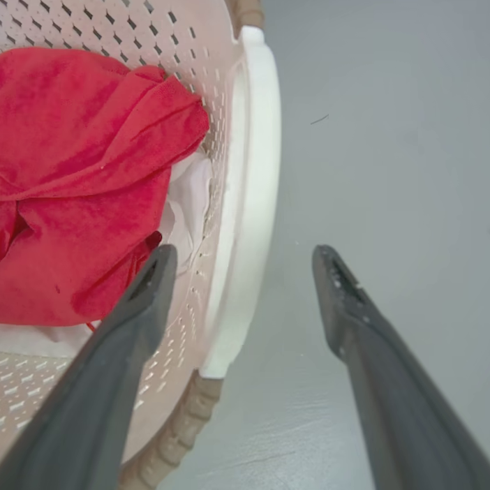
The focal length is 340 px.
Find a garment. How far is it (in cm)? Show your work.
Pixel: (35, 145)
Opposite edges: (33, 324), (45, 48)
Span in pixels = sqrt((45 - 33)**2 + (324 - 48)**2) = 276 px
Physical span ~ 17.6 cm
Depth = focal length * physical span / span in pixels = 340 * 17.6 / 276 = 21.7 cm
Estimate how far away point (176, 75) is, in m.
0.217
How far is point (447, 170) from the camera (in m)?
0.287
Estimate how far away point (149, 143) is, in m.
0.206
